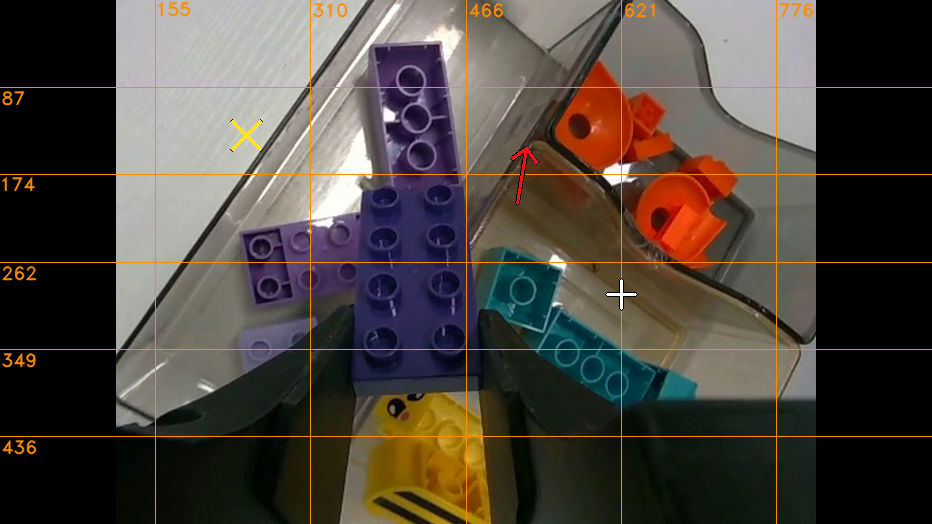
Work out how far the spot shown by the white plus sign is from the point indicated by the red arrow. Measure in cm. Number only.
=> 12.1
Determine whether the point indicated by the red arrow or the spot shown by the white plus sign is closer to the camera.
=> point indicated by the red arrow
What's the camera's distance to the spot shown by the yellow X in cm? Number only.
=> 22.3
